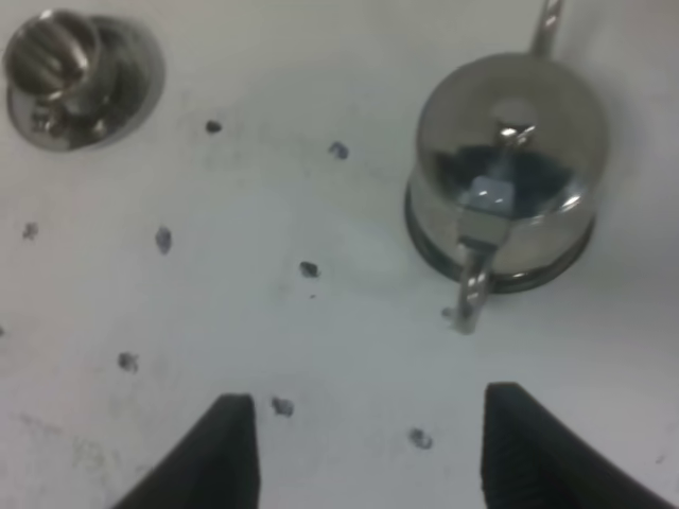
Q1. Estimate the camera's range to the surface at (586, 223). I need it in centimeters. Roughly is fine. Just the number.
A1. 29

Q2. What is the depth value of the surface at (378, 339)? I need it in centimeters. Roughly is fine. Just the number.
A2. 33

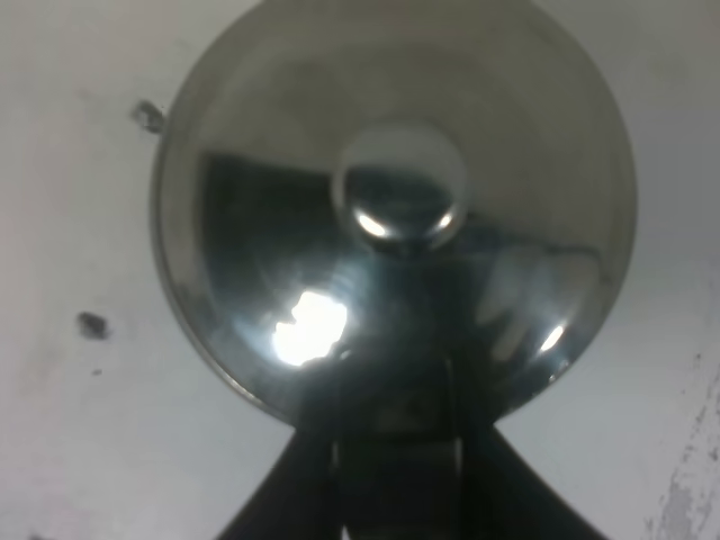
Q3. Estimate the camera's range to the surface at (537, 402). I need it in centimeters. Roughly is fine. Just the number.
A3. 22

Q4. What is the depth value of the surface at (149, 65)? I need it in centimeters. Roughly is fine. Just the number.
A4. 23

